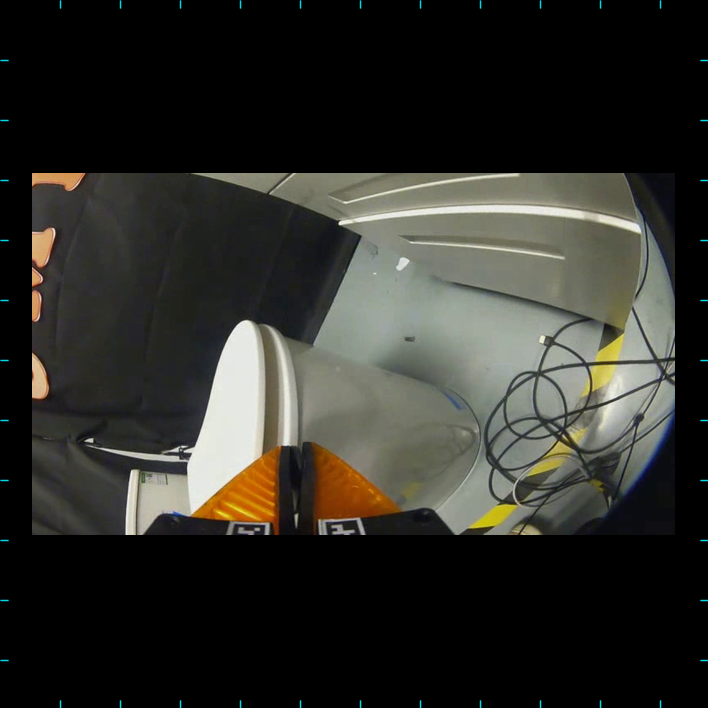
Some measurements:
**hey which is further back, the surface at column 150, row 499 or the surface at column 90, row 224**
the surface at column 90, row 224

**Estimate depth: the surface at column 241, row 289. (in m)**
0.974 m

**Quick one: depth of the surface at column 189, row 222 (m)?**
0.694 m

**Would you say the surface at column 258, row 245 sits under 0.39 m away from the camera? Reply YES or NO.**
NO

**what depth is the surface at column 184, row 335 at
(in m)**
0.930 m

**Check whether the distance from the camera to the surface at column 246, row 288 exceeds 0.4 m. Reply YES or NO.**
YES

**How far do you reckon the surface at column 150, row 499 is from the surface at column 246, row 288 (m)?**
0.941 m

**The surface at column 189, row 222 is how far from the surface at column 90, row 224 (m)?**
0.402 m

